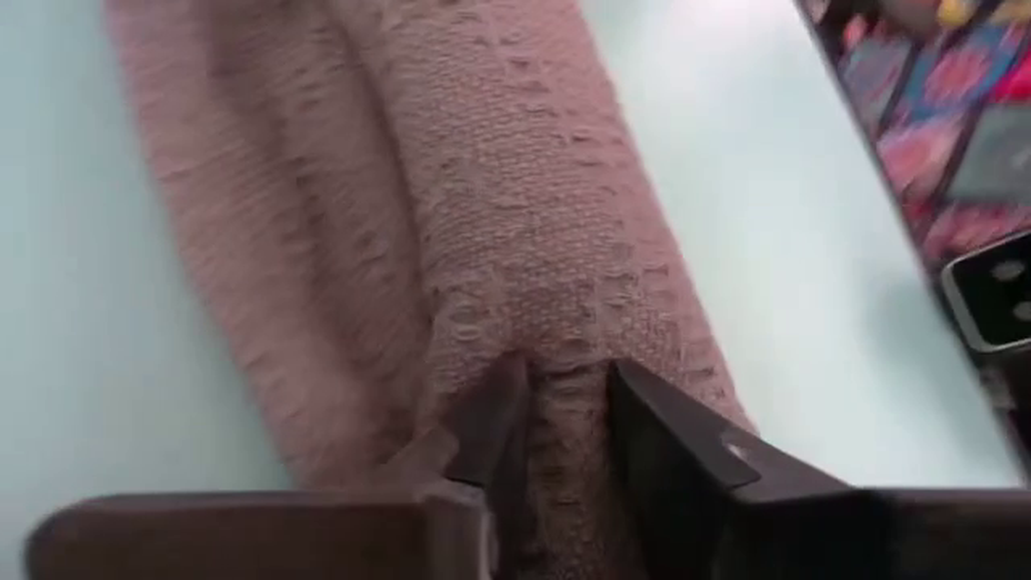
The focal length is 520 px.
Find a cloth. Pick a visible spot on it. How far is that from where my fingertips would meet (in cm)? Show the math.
Where the fingertips would meet: at (568, 387), depth ≈ 11.0 cm
Cloth: at (416, 215), depth ≈ 11.9 cm
Ahead = object depth − fingertip depth = 11.9 − 11.0 = 0.9 cm
Right of the fingertips ≈ -3.4 cm
Down from the fingertips ≈ -3.7 cm
Total distance = √(ahead² + right² + down²) = √(0.9² + (-3.4)² + (-3.7)²) = 5.1 cm
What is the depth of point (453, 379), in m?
0.106
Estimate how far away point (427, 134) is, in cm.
12.1
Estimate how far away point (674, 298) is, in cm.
11.2
